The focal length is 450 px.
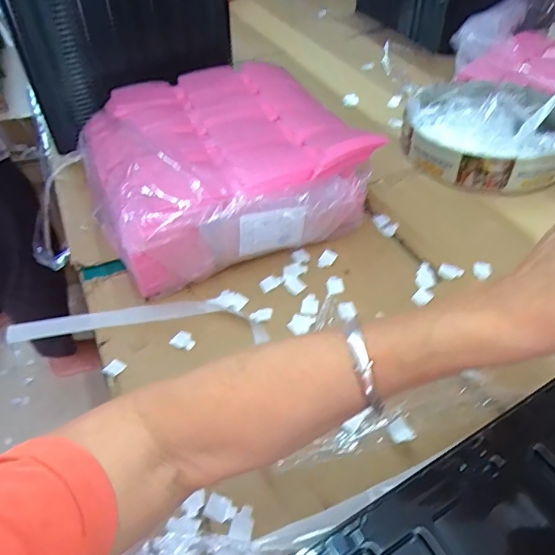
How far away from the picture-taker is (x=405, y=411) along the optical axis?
0.428 m

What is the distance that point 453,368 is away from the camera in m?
0.235

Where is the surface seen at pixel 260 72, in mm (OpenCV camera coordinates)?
(-27, -339, 745)

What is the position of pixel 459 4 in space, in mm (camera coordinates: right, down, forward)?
(399, -601, 990)

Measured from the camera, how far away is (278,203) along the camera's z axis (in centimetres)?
51.4

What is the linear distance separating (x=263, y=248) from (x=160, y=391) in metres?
0.328

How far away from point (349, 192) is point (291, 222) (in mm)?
83

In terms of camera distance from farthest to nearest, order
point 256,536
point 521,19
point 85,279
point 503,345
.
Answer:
point 521,19 > point 85,279 > point 256,536 > point 503,345

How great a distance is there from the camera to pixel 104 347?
0.508m

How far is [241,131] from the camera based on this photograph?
0.621 m

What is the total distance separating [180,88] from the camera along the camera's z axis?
2.342 feet

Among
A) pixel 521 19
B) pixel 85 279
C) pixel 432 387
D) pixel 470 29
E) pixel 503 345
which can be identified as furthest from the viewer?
pixel 521 19

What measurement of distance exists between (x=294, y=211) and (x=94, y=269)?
28.4 centimetres

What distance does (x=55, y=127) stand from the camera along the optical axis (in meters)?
0.879

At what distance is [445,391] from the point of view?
0.441 m

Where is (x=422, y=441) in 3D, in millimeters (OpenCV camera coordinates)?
(131, 148, 407)

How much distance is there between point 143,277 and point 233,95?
1.147ft

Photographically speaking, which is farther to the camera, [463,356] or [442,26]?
[442,26]

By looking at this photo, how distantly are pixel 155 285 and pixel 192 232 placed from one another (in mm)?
81

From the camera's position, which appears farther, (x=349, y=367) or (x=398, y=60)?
(x=398, y=60)

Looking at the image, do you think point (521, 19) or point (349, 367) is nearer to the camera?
point (349, 367)

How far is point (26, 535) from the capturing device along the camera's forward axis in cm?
18.5

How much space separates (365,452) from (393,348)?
7.92 inches
